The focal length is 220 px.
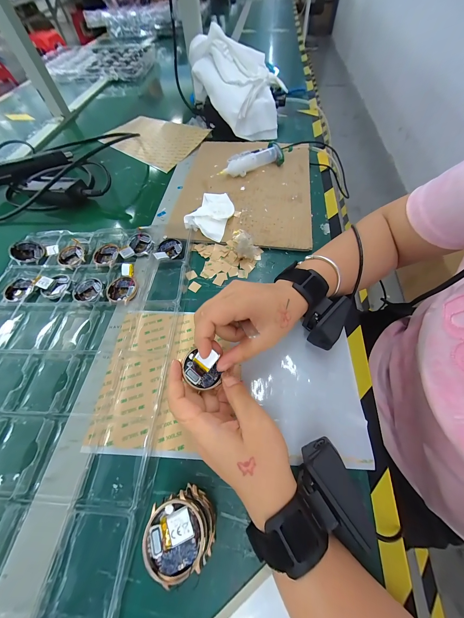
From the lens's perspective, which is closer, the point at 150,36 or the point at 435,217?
the point at 435,217

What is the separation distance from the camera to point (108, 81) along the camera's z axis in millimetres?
851

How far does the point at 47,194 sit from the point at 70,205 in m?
0.050

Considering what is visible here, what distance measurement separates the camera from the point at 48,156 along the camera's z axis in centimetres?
52.0

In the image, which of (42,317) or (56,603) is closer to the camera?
(56,603)

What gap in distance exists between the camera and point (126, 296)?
33.1cm

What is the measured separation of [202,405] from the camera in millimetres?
218

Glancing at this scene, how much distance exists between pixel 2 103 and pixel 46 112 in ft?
0.799

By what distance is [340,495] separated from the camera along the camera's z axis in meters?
0.175

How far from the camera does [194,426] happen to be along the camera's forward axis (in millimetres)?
185

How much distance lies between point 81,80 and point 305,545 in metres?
1.437

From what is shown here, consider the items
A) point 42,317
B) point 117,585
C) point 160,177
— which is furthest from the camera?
point 160,177

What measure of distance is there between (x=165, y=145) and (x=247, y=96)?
225 mm

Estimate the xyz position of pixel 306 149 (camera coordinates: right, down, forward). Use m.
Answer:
(0.165, -0.352, 0.481)

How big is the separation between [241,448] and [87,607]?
0.179 m

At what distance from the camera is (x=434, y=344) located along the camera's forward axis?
0.655ft

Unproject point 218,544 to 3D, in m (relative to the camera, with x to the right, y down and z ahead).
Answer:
(-0.012, 0.206, 0.200)

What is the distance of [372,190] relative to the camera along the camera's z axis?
4.865 feet

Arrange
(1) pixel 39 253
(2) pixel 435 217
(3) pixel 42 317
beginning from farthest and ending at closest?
1. (1) pixel 39 253
2. (3) pixel 42 317
3. (2) pixel 435 217

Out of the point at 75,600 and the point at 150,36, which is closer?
the point at 75,600

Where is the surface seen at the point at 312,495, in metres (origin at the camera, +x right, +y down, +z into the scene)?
(0.064, 0.148, 0.180)

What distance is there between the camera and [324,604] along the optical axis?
0.516 feet

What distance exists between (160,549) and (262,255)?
0.344 meters
